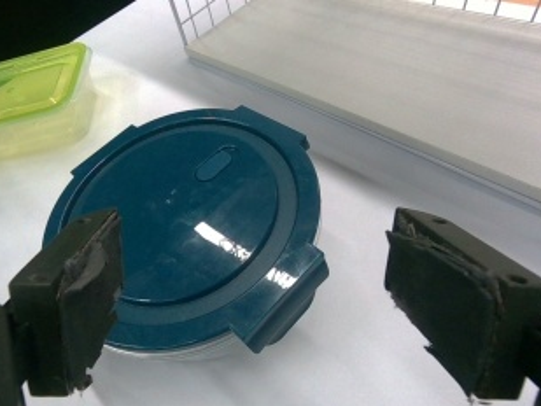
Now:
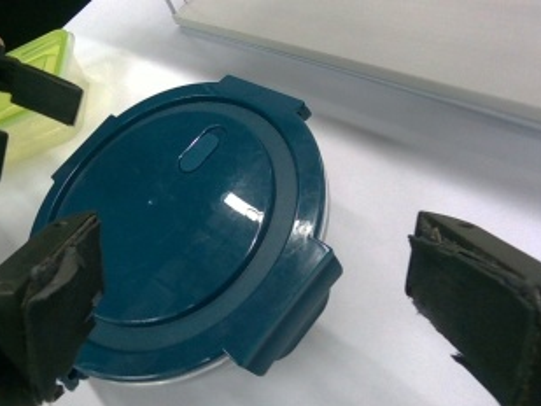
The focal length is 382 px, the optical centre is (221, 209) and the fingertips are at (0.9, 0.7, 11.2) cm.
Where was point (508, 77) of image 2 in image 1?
[463, 139]
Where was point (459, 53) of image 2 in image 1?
[426, 115]
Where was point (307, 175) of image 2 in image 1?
[306, 194]
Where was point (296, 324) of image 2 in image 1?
[289, 312]
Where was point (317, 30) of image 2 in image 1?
[313, 79]
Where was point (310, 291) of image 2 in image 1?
[304, 286]
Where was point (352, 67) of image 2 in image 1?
[340, 114]
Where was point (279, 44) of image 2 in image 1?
[279, 86]
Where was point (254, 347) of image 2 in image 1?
[255, 326]
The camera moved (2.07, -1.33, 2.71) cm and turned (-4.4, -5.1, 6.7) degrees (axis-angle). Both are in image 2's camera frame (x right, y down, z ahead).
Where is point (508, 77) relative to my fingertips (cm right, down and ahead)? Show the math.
In image 1: (463, 139)
Lens distortion: small
With the camera's turn undone = (463, 139) rotated by (4.4, 5.1, -6.7) degrees = (507, 70)
Parallax in y = 70 - 77 = -7 px, too small to triangulate
Estimated depth ≈ 19.7 cm
Right of the camera ≈ 15.0 cm
Down from the camera ≈ -6.9 cm
From the fingertips = (right, down, depth) - fingertips = (15.0, -6.9, 19.7) - (0.9, 0.7, 11.2) = (14.1, -7.6, 8.5) cm
Is that point where the fingertips would close? no
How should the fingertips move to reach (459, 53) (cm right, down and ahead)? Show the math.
In image 1: (426, 115)
Lens distortion: small
With the camera's turn undone = (426, 115) rotated by (4.4, 5.1, -6.7) degrees = (463, 50)
Parallax in x = 463 - 459 = 4 px, too small to triangulate
Estimated depth ≈ 21.6 cm
Right of the camera ≈ 13.6 cm
Down from the camera ≈ -8.9 cm
From the fingertips = (right, down, depth) - fingertips = (13.6, -8.9, 21.6) - (0.9, 0.7, 11.2) = (12.7, -9.6, 10.4) cm
Is that point where the fingertips would close? no
